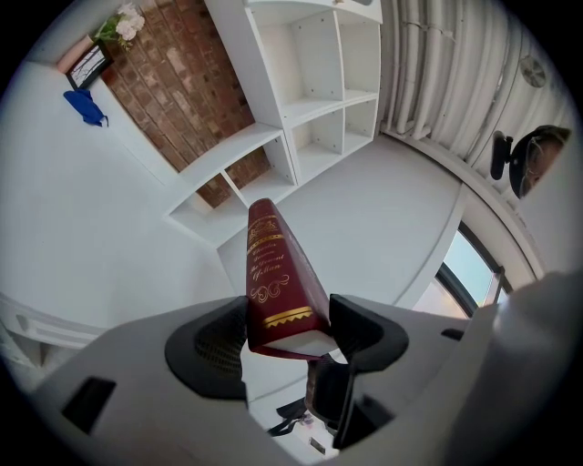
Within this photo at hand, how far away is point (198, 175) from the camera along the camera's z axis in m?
0.392

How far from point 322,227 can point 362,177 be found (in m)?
0.541

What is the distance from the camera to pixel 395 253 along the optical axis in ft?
2.187

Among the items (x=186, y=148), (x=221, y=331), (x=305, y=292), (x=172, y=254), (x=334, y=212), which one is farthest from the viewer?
(x=334, y=212)

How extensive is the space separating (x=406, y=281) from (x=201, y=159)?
44.20 inches

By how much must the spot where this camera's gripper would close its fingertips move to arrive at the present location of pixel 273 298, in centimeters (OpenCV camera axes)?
(-1.8, -1.2, -3.0)

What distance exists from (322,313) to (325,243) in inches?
28.99

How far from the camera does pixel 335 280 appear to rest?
2.262ft

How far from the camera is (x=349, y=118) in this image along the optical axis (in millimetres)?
681

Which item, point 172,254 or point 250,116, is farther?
point 250,116

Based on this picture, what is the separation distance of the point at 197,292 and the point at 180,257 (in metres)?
0.116

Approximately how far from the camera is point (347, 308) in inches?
2.54

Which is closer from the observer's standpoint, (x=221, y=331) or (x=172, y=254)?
(x=221, y=331)

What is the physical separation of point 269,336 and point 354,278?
72.7cm

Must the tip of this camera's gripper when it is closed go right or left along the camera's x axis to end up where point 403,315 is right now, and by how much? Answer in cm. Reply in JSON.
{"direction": "right", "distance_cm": 4.3}

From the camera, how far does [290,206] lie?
0.969 meters

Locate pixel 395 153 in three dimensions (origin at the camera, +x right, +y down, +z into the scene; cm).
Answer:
(98.2, -73.2, 99.5)

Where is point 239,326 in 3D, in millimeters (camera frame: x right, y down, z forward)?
(-31, 58, 72)

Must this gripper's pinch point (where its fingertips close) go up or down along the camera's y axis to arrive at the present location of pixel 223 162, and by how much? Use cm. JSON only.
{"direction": "up", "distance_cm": 27.2}

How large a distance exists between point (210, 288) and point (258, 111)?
2.156 ft

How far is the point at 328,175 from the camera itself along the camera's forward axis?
102.2 cm

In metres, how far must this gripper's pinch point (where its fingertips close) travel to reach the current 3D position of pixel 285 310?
0.040

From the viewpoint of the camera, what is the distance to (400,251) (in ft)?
2.176

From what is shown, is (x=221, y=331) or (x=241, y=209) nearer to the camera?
(x=221, y=331)

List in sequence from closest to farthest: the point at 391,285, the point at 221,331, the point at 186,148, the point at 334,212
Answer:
1. the point at 221,331
2. the point at 186,148
3. the point at 391,285
4. the point at 334,212

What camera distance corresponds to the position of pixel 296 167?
54.4cm

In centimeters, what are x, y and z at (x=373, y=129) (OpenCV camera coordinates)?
(48.4, -59.9, 62.5)
